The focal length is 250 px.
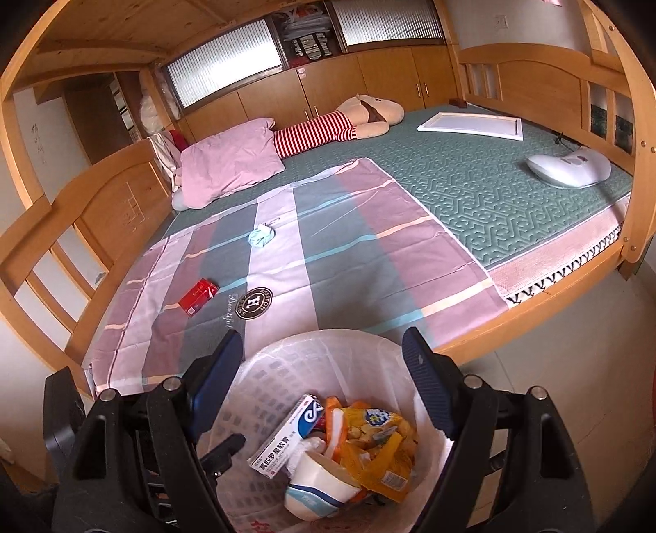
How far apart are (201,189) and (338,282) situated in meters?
0.893

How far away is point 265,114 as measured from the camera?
1339mm

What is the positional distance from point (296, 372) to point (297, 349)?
0.046 meters

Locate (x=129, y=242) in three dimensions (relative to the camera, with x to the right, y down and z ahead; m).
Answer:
(-0.798, -0.098, 0.802)

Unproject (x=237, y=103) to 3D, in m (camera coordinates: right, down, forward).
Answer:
(-0.545, -1.017, 1.267)

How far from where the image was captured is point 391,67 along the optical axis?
1197 millimetres

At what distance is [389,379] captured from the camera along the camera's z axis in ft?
0.827

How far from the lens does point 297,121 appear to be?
1.395 metres

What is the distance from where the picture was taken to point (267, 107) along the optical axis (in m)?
1.314

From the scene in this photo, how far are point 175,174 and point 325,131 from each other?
847 mm

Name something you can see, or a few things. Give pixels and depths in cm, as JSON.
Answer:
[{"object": "pink pillow", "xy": [232, 164], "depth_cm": 101.9}, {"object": "lined white trash basket", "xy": [328, 340], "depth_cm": 27.5}, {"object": "striped plush toy", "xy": [328, 127], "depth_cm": 112.5}, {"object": "crumpled pale-blue wad", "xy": [261, 236], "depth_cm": 59.8}, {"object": "white-and-blue ointment box", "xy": [287, 437], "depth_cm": 28.1}, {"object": "red cigarette pack", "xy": [198, 295], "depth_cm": 50.9}]

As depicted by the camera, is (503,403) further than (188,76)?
No

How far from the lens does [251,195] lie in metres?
0.935

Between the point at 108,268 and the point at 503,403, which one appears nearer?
the point at 503,403

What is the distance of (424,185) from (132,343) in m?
0.864

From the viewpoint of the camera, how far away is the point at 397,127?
3.608 ft

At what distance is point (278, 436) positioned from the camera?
277mm

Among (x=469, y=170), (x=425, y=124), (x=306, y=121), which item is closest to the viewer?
(x=469, y=170)
